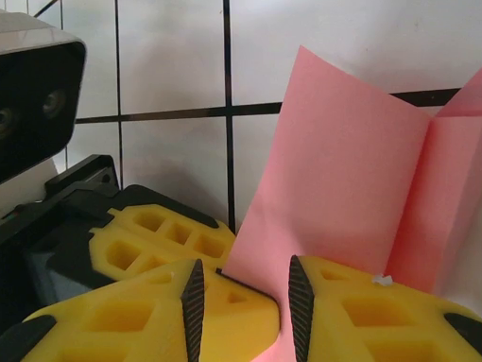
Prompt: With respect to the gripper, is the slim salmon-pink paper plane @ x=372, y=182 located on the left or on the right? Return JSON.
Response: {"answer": "right"}

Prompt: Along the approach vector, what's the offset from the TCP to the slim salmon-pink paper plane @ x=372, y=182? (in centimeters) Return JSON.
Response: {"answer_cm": 0.8}

